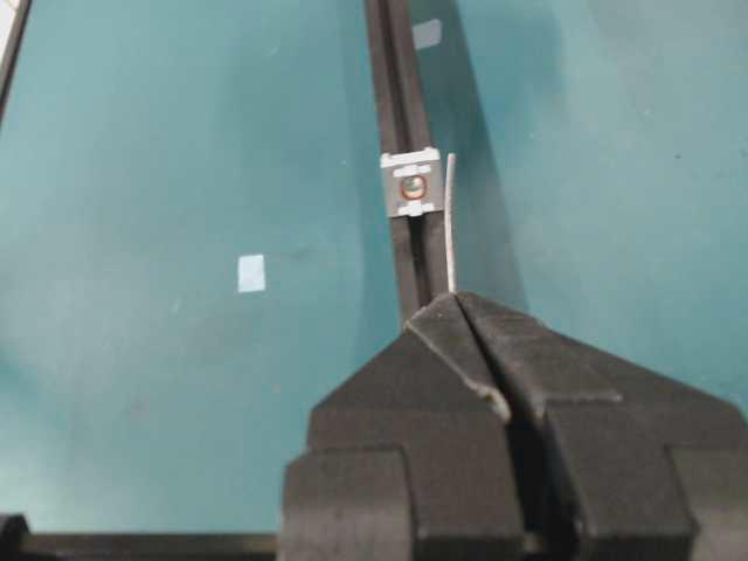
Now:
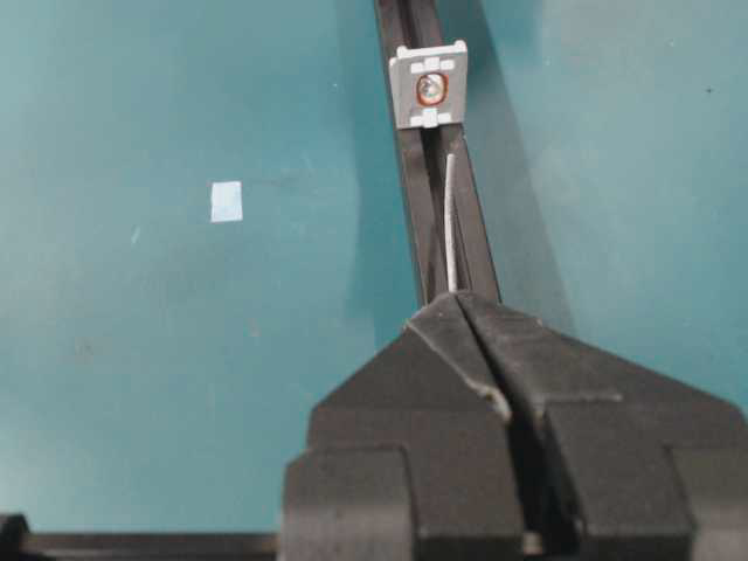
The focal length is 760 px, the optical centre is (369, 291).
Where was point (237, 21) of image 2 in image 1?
[260, 106]
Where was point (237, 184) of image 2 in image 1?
[261, 257]
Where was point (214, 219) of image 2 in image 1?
[240, 290]
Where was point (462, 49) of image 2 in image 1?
[435, 157]
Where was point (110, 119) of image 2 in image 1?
[153, 202]
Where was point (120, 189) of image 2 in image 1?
[163, 266]
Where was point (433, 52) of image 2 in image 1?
[411, 159]
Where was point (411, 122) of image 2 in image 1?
[399, 212]
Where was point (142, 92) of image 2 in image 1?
[179, 176]
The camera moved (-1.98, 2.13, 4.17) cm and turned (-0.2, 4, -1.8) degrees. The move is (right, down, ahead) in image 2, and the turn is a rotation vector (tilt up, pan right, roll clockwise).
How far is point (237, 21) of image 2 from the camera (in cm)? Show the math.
In image 1: (260, 106)
Lens distortion: small
Corrected for the turn = (260, 106) rotated by (0.2, -4, 1.8) degrees = (211, 97)
Disparity in y = 97 − 21 = 76 px
Pixels from centre = 97 − 291 = -194 px
Depth = (focal length × move down − pixels from centre × move ahead) ÷ disparity = (760 × 2.13 − (-194) × 4.17) ÷ 76 = (1618.8 − (-808.98)) ÷ 76 = 2427.78 ÷ 76 = 31.9 cm
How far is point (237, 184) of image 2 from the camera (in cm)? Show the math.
In image 1: (261, 257)
Lens distortion: small
Corrected for the turn = (261, 257) rotated by (0.2, -4, 1.8) degrees = (207, 250)
Disparity in y = 250 − 184 = 66 px
Pixels from centre = 250 − 291 = -41 px
Depth = (focal length × move down − pixels from centre × move ahead) ÷ disparity = (760 × 2.13 − (-41) × 4.17) ÷ 66 = (1618.8 − (-170.97)) ÷ 66 = 1789.77 ÷ 66 = 27.1 cm
